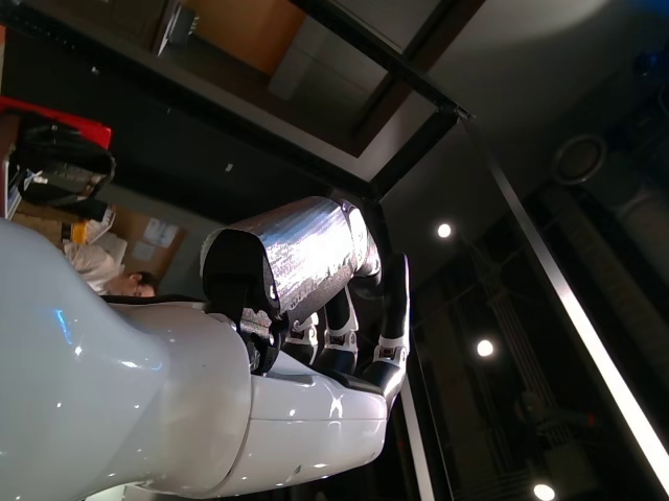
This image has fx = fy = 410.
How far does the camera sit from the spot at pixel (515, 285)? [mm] It's 3415 mm away.
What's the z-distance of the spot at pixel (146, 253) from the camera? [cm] Somewhere near 437.2 cm.
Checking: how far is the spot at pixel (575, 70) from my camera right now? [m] Depth: 2.642 m.
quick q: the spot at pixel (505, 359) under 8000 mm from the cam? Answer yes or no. yes
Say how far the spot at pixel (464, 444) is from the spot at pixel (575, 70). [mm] Best guess: 2946 mm.
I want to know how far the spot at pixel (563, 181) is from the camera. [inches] 111.9 in from the camera.
